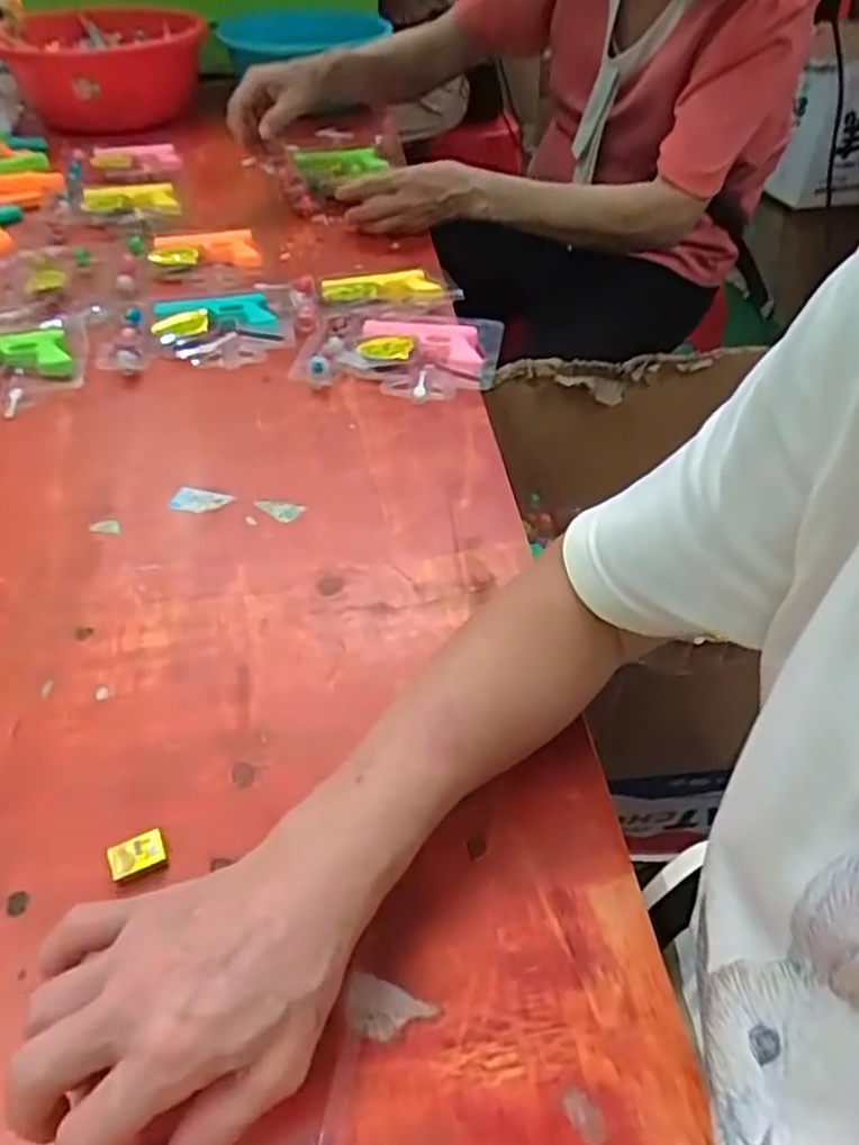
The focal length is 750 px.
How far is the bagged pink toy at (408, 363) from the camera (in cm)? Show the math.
Endpoints: (299, 351), (496, 366)
Actual size ~ 17.8 cm
Size in pixels = sqrt((496 - 299)**2 + (366 - 351)**2) = 198 px
Depth = focal length * actual size / size in pixels = 750 * 17.8 / 198 = 67.4 cm
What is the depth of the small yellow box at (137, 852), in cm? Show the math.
Endpoints: (108, 867), (165, 843)
Actual size ~ 3.0 cm
Size in pixels = sqrt((165 - 108)**2 + (867 - 843)**2) = 62 px
Depth = focal length * actual size / size in pixels = 750 * 3.0 / 62 = 36.3 cm
